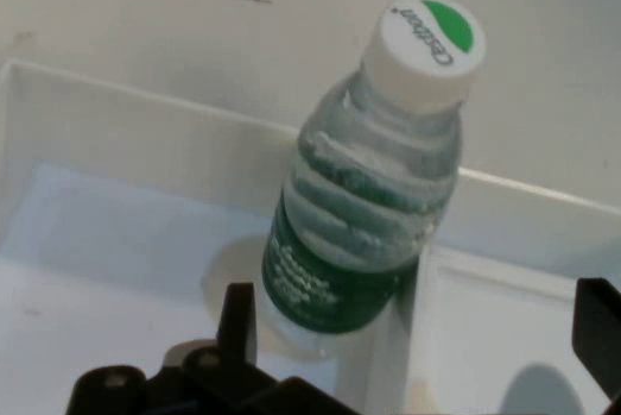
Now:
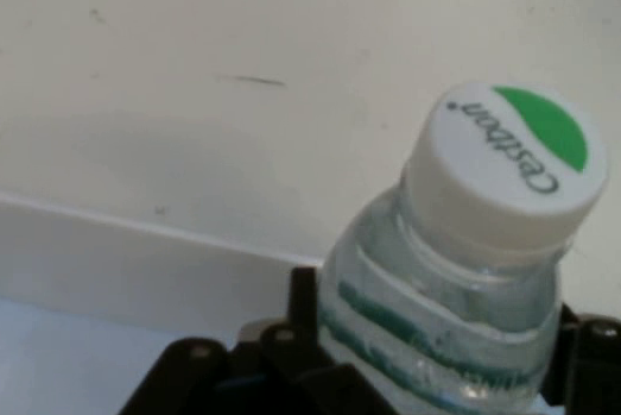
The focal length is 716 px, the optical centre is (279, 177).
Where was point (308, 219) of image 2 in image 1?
[288, 116]
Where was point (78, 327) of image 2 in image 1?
[105, 188]
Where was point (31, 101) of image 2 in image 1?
[59, 8]
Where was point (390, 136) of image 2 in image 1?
[360, 52]
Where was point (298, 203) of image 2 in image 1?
[281, 103]
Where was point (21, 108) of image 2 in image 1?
[52, 14]
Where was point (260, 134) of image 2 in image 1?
[252, 46]
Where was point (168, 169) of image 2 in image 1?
[174, 70]
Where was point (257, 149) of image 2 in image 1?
[248, 58]
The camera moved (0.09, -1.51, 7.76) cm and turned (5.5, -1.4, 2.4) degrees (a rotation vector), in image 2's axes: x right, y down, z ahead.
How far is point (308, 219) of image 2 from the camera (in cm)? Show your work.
In image 1: (288, 116)
Lens distortion: small
With the camera's turn undone = (288, 116) rotated by (-5.5, 1.4, -2.4) degrees = (304, 184)
Parallax in y = 184 - 219 = -35 px
Pixels from centre = 184 - 177 = 7 px
Depth = (focal length * move down - pixels from centre * move ahead) / parallax = (716 * (-1.51) - 7 * 7.76) / (-35) = (-1081.16 - 54.32) / (-35) = -1135.48 / (-35) = 32.4 cm
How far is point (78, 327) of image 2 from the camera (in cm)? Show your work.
In image 1: (105, 188)
Lens distortion: small
With the camera's turn undone = (105, 188) rotated by (-5.5, 1.4, -2.4) degrees = (124, 264)
Parallax in y = 264 - 327 = -63 px
Pixels from centre = 264 - 177 = 87 px
Depth = (focal length * move down - pixels from centre * move ahead) / parallax = (716 * (-1.51) - 87 * 7.76) / (-63) = (-1081.16 - 675.12) / (-63) = -1756.28 / (-63) = 27.9 cm
